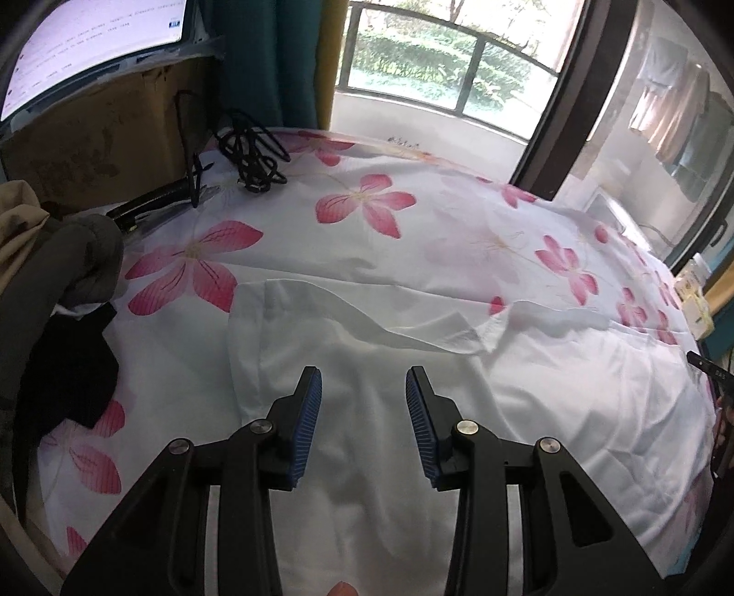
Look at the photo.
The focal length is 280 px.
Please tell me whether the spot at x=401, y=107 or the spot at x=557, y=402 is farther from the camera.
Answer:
The spot at x=401, y=107 lies farther out.
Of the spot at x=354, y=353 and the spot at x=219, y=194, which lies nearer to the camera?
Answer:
That would be the spot at x=354, y=353.
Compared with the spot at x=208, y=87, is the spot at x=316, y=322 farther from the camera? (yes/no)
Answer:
no
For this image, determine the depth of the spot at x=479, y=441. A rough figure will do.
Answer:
I'd say 0.07 meters.
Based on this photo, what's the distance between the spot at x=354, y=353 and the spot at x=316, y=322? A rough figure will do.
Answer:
That's roughly 0.03 meters.
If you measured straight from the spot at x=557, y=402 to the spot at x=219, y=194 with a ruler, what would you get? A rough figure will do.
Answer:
Roughly 0.32 meters in a straight line.
